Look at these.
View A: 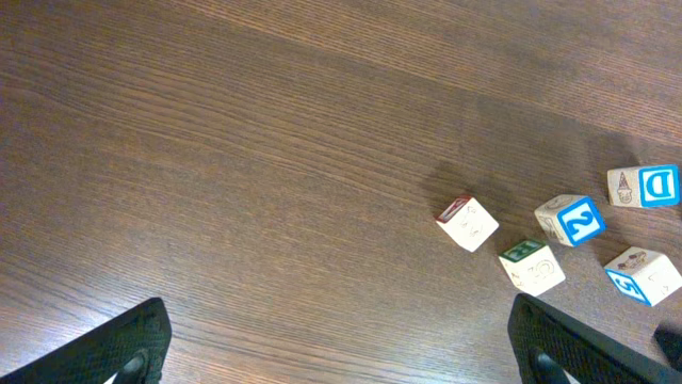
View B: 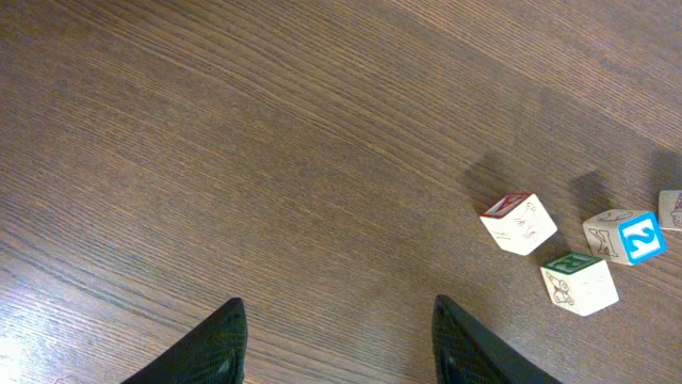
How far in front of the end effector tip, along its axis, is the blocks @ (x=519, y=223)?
approximately 4.9 in
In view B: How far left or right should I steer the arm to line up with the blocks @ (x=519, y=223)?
right by 4.7 in
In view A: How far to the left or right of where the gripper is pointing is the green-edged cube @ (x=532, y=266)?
right by 5.8 in
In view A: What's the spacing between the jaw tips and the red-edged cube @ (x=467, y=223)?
approximately 7.6 in
